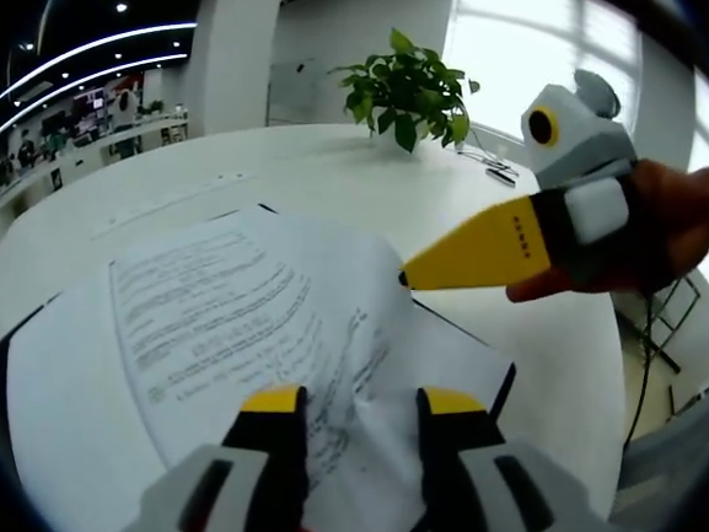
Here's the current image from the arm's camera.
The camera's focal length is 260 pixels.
Q: Say which is nearer to the lens: the wrinkled paper at (250, 309) or the point at (343, 219). Tell me briefly.
A: The nearer one is the wrinkled paper at (250, 309).
Q: Based on this photo, what's the distance between the point at (476, 106) and the wrinkled paper at (250, 309)? Tell me briefly.
A: Somewhere around 2362 mm.
Q: Tell me how far into the scene the point at (347, 130) sits, measured from the camera. Tell me briefly.
A: Roughly 990 mm from the viewpoint.
